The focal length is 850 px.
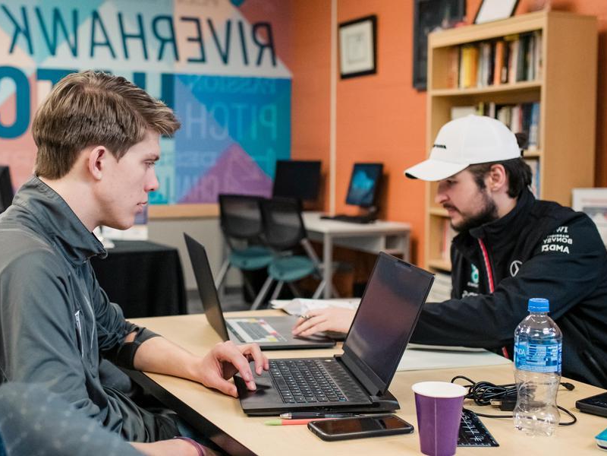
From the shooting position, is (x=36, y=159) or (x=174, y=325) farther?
(x=174, y=325)

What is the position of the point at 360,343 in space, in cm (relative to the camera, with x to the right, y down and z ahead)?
(12, 24, 181)

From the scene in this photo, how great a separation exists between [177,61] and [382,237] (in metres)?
2.28

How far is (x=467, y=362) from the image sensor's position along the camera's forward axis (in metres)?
2.01

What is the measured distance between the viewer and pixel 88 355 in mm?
1572

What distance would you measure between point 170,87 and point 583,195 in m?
3.58

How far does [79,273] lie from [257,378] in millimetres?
426

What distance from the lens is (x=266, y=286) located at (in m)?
5.87

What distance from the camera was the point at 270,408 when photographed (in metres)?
1.53

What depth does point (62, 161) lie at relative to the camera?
1.53 m

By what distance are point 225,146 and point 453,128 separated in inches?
179

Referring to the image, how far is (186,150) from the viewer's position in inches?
264

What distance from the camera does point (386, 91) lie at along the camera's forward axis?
5.85 metres

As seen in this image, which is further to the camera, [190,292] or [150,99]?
[190,292]

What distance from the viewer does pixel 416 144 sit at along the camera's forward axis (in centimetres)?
552

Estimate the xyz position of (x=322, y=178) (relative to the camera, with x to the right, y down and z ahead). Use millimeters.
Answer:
(150, -383, 6666)

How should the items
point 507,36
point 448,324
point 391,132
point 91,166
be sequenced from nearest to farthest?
point 91,166
point 448,324
point 507,36
point 391,132

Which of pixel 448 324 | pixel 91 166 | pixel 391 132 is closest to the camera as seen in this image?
pixel 91 166

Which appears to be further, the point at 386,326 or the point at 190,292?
the point at 190,292

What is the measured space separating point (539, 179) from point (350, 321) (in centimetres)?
223

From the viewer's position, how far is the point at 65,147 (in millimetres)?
1525

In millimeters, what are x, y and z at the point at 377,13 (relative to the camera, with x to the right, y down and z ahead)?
(508, -1480, 5904)

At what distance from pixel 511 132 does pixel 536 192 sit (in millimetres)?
1750
